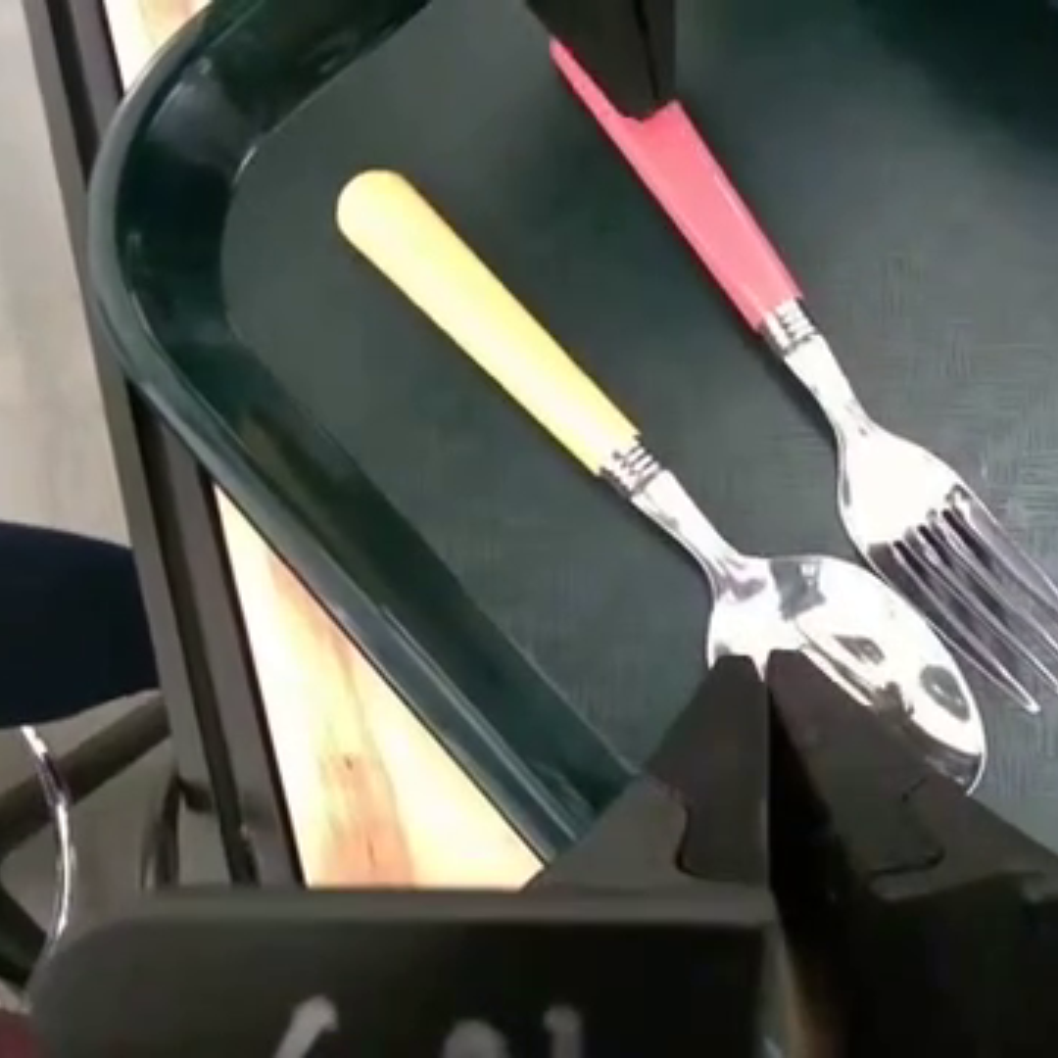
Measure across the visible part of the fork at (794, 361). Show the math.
Physical size ≈ 18.9 cm
Edge pixels: (553, 54), (1054, 691)
Size in the image = √((1054 - 553)² + (691 - 54)²) = 810 px
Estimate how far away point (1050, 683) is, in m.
0.20
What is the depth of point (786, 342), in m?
0.21
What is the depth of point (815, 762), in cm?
7.7
